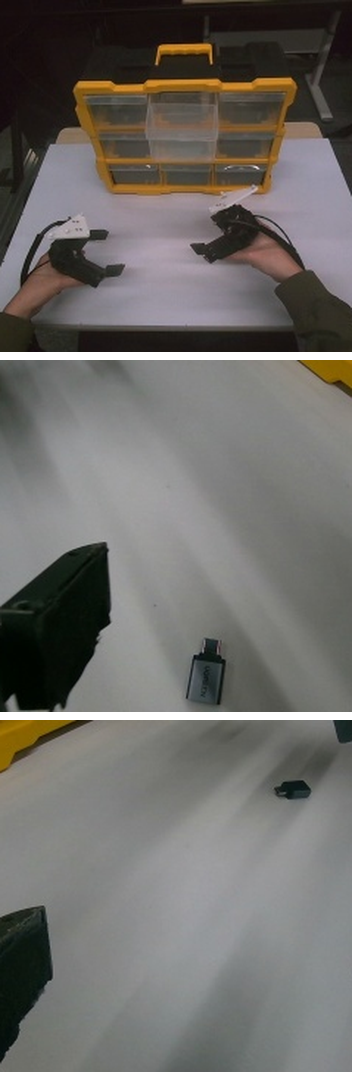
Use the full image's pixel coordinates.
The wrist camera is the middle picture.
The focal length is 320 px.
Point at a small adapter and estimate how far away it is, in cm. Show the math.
Pixel: (207, 680)
Opposite edges: (191, 669), (223, 673)
Size in pixels = √((223 - 191)² + (673 - 669)²) = 32 px
True size ≈ 1.4 cm
Depth = focal length × true size / size in pixels = 320 × 1.4 / 32 = 14.0 cm
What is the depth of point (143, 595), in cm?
16.3
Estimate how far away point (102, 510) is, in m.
0.191
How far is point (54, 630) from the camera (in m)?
0.066
